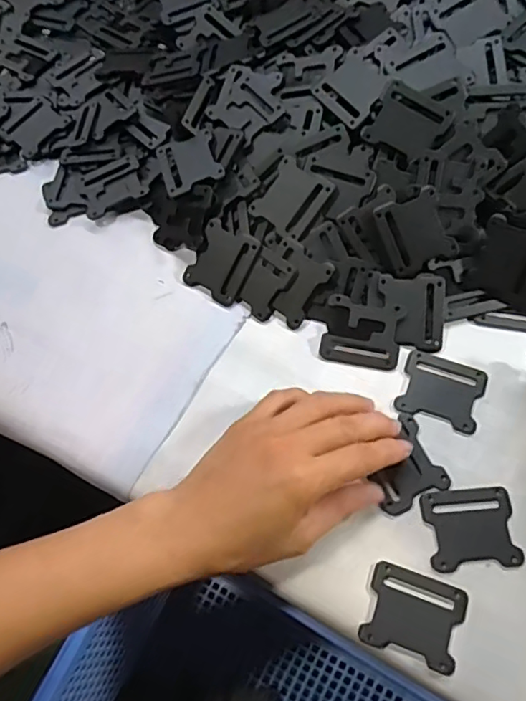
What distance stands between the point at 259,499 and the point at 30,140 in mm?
359

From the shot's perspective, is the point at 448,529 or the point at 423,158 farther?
the point at 423,158

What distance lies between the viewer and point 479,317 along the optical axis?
37.3 centimetres

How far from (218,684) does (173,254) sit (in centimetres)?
33.5

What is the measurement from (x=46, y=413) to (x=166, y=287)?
0.387ft

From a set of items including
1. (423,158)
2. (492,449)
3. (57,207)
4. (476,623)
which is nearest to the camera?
(476,623)

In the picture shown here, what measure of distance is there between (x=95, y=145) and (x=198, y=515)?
1.028ft

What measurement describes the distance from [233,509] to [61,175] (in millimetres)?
309

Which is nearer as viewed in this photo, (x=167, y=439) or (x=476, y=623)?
(x=476, y=623)

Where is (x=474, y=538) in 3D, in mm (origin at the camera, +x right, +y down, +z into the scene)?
(121, 107, 316)

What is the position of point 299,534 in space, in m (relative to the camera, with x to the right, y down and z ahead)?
(0.019, 0.097, 0.292)

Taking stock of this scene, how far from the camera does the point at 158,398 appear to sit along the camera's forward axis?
1.194 ft

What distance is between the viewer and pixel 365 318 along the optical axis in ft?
1.205

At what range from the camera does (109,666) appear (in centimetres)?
41.8

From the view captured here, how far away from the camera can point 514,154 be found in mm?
367

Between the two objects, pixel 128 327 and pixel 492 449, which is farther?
pixel 128 327

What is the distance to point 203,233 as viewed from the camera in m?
0.389

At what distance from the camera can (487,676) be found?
28.8 cm

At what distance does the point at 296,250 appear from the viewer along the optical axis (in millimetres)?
378

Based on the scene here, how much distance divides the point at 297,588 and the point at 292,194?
0.828 feet

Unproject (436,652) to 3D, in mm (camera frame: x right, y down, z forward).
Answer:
(92, 160, 293)

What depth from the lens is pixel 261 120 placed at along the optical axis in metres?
0.405

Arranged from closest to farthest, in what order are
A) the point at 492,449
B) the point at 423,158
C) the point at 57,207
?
the point at 492,449, the point at 423,158, the point at 57,207
